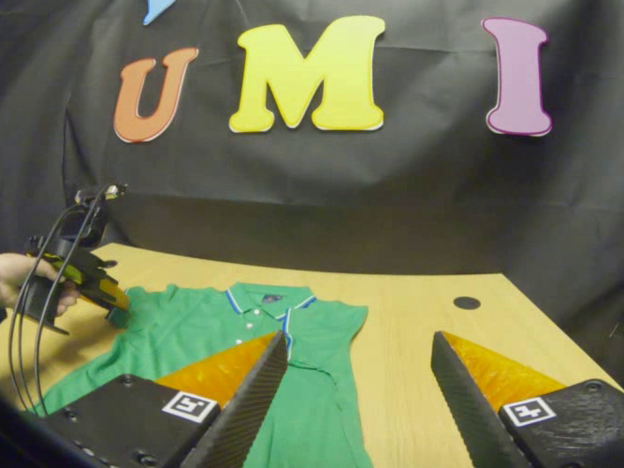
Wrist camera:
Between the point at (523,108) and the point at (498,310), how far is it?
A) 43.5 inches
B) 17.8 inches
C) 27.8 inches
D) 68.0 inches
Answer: B
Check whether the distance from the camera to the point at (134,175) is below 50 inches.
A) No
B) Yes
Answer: B
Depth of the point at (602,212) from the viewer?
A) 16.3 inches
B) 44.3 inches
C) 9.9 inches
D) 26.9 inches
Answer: A
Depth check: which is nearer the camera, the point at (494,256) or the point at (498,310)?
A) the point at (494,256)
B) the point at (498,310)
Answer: B
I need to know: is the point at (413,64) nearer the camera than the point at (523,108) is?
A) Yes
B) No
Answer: B
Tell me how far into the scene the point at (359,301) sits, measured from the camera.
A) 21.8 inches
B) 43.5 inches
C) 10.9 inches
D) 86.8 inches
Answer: A
